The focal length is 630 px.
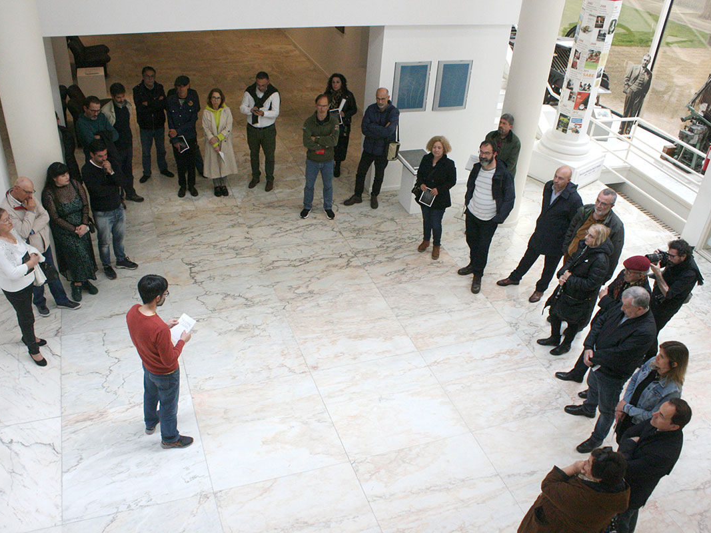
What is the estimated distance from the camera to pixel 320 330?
6.39 meters

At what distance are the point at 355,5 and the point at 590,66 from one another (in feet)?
11.4

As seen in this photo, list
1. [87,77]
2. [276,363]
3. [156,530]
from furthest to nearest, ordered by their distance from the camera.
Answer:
1. [87,77]
2. [276,363]
3. [156,530]

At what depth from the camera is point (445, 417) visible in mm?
5494

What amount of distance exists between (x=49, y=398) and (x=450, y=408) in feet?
11.3

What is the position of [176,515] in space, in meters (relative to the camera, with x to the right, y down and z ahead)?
(-1.28, 1.77, 4.49)

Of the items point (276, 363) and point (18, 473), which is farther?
point (276, 363)

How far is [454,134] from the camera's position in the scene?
30.2ft

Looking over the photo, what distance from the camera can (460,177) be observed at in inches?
376

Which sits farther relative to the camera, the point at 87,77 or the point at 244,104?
the point at 87,77

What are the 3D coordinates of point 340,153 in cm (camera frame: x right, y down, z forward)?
(-22, -168, 941)

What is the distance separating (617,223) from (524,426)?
2.00 m

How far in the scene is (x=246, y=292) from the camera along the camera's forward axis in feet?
22.5

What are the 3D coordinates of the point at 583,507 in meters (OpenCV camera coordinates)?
(1.20, 1.27, 3.37)

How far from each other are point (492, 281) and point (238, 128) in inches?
217

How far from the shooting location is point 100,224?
6.59 m

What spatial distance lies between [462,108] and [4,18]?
5774 mm

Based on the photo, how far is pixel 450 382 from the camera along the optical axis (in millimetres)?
5867

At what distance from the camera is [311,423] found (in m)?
5.31

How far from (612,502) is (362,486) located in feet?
6.49

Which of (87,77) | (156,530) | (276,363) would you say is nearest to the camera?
(156,530)

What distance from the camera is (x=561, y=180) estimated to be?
6.13 metres

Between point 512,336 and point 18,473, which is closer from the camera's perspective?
point 18,473
